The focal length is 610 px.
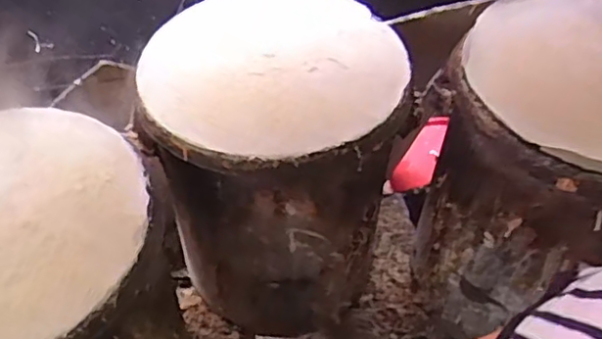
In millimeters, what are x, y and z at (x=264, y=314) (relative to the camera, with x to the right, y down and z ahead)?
(-66, 255, 1053)

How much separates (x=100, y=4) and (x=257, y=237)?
872 millimetres

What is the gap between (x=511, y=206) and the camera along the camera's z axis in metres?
0.857

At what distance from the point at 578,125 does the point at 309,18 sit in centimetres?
40.9

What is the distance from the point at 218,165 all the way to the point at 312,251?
240mm

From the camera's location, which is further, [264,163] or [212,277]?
[212,277]

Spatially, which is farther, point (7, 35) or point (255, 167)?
point (7, 35)

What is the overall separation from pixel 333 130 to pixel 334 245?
0.745ft

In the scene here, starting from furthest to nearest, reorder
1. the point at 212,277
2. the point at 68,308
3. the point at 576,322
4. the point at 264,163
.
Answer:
the point at 212,277
the point at 264,163
the point at 68,308
the point at 576,322

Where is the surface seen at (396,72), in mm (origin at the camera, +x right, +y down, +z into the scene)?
(129, -134, 872)

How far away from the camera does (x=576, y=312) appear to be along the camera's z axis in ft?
1.022

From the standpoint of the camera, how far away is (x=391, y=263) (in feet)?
4.031

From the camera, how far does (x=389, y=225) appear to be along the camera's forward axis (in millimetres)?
1402

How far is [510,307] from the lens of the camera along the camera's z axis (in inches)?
38.27

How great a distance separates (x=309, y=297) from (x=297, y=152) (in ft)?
1.156

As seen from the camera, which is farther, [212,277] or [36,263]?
[212,277]

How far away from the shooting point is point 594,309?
30.0cm

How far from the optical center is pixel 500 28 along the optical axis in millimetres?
894

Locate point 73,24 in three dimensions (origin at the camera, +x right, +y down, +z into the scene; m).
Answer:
(-0.564, -0.358, 1.475)

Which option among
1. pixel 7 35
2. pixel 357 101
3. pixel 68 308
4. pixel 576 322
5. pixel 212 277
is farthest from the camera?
pixel 7 35

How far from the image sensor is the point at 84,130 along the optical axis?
0.771 metres

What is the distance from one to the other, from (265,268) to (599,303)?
2.229 ft

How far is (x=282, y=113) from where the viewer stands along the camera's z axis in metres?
0.800
